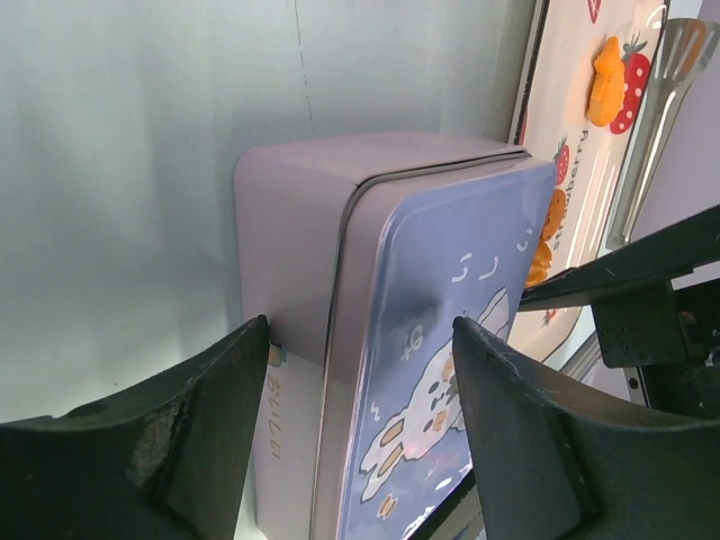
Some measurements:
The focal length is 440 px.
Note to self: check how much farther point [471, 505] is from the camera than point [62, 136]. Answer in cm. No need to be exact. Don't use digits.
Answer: Thirty-eight centimetres.
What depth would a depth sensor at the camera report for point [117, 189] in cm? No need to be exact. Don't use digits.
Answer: Twelve centimetres.
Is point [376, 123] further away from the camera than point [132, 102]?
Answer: Yes.
